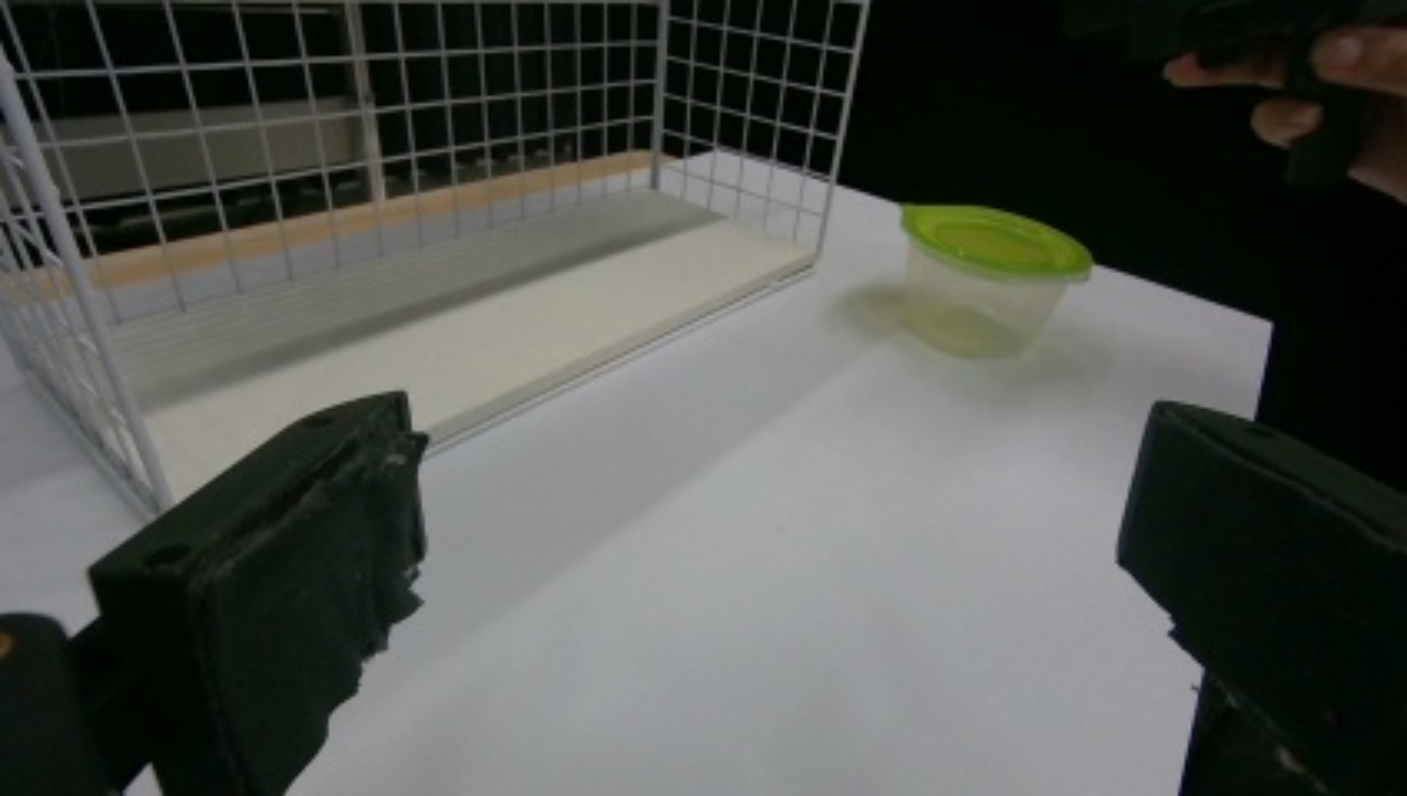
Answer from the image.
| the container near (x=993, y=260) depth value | 38 centimetres |
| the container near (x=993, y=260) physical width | 9 centimetres |
